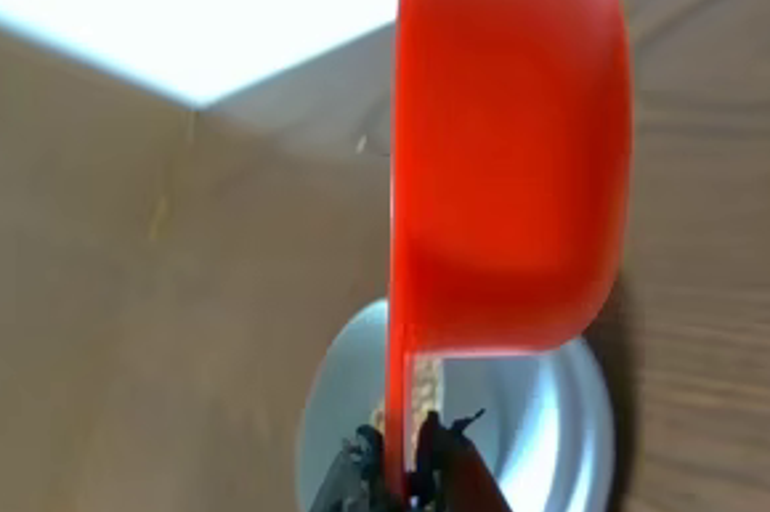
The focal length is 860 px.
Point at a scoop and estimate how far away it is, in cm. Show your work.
Location: (511, 131)
Edge pixels: (393, 206), (622, 212)
Size in the image = sqrt((622 - 393)**2 + (212 - 206)**2) = 229 px
Real size ~ 2.6 cm
Distance = focal length * real size / size in the image = 860 * 2.6 / 229 = 9.8 cm
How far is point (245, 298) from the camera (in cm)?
79.5
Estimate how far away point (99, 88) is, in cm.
109.6
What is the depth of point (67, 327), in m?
1.07
